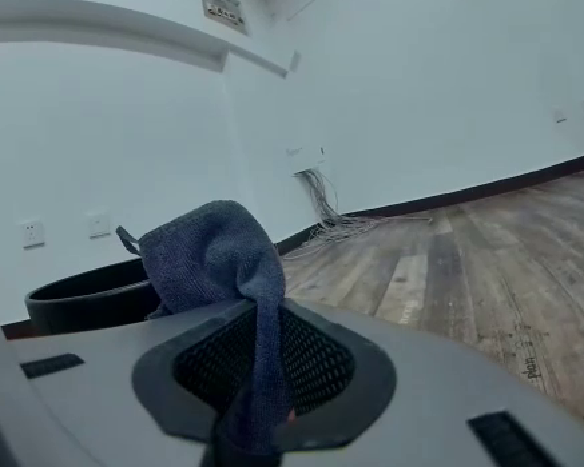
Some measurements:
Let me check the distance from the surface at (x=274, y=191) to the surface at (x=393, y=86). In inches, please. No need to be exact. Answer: 46 inches.
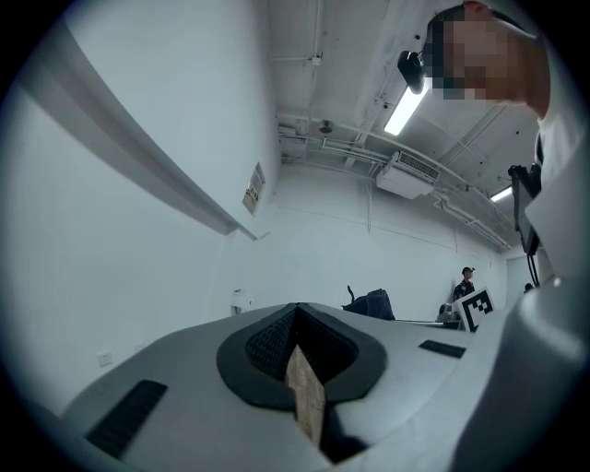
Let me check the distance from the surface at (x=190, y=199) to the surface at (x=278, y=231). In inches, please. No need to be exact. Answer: 60 inches.
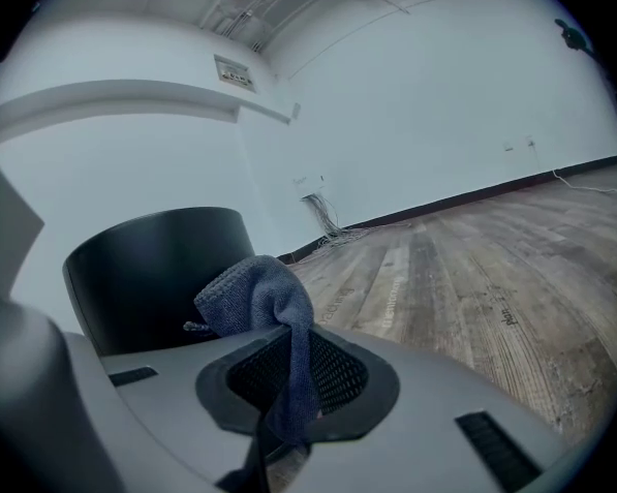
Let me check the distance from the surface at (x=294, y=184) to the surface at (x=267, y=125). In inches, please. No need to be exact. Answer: 27 inches.
